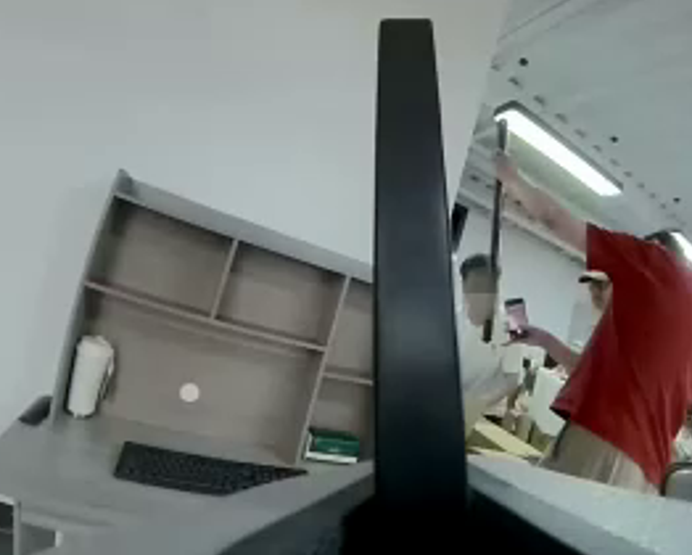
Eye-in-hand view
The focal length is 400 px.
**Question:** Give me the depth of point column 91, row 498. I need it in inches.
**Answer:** 24.6 inches

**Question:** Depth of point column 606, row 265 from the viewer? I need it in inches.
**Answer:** 37.8 inches

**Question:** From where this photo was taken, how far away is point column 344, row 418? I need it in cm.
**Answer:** 121.9 centimetres

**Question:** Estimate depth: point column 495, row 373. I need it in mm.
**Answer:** 1820 millimetres

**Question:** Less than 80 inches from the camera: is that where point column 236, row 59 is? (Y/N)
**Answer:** Y

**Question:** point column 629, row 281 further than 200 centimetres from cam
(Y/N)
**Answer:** N

